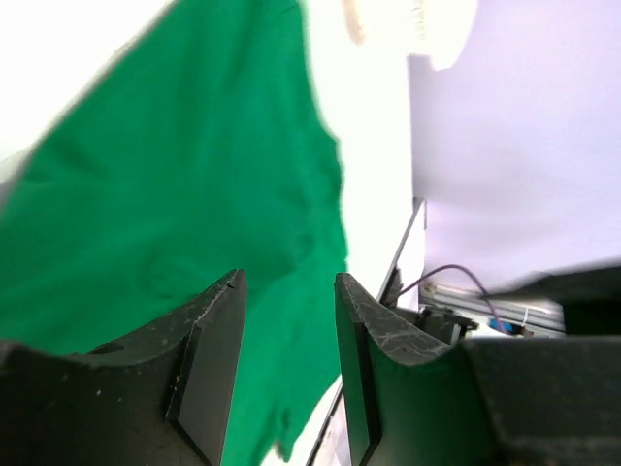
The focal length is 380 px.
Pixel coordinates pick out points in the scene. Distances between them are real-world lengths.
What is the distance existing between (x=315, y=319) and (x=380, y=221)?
0.756 feet

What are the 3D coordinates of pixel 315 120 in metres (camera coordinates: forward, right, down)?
(0.335, 0.011, -0.102)

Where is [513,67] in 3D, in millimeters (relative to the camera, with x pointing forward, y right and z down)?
(558, 312, -251)

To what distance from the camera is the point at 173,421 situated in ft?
0.22

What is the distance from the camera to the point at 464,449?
34 millimetres

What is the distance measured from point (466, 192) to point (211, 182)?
0.65 m

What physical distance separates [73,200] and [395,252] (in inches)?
23.49

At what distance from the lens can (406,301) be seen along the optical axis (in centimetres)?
83.9

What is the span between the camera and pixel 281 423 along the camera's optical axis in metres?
0.38

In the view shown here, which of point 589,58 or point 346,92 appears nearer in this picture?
point 346,92

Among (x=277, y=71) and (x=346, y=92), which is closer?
(x=277, y=71)

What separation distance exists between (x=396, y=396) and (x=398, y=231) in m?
0.65

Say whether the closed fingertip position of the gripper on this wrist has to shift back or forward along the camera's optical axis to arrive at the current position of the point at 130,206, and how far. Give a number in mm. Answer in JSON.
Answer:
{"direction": "forward", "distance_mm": 33}

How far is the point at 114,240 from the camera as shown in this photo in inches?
6.99

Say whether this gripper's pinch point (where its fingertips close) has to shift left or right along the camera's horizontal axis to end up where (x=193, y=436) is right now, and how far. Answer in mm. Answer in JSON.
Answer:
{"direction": "left", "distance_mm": 18}

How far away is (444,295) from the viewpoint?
0.97m

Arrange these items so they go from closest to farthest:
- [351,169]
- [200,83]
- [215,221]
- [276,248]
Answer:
[200,83], [215,221], [276,248], [351,169]

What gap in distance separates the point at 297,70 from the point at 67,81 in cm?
18.1

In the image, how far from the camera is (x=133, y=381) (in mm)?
53

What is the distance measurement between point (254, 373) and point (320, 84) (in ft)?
0.85

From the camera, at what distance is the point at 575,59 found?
52.2cm

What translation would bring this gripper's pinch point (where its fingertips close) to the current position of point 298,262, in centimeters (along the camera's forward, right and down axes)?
(19.6, 0.1, 0.7)

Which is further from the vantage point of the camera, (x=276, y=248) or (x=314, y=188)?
(x=314, y=188)

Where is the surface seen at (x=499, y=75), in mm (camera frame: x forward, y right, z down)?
(574, 298, -245)

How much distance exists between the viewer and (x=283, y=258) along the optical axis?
322 millimetres

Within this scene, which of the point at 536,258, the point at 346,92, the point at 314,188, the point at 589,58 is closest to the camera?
the point at 314,188

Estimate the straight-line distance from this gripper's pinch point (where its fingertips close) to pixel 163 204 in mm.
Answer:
91
